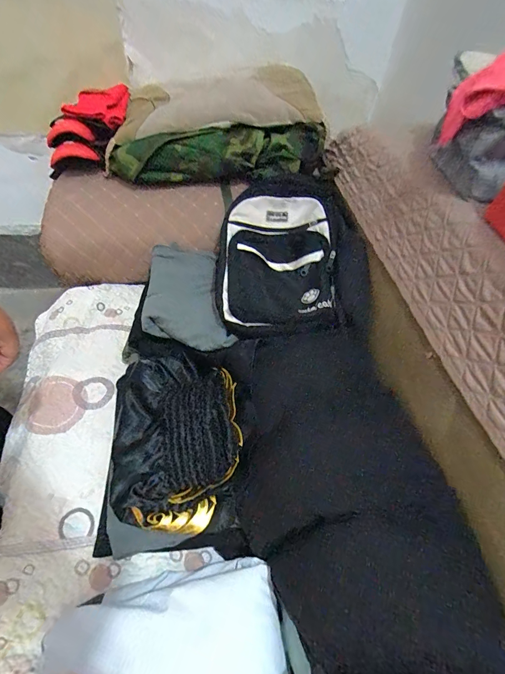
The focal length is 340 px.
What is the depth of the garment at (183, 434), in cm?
58.2
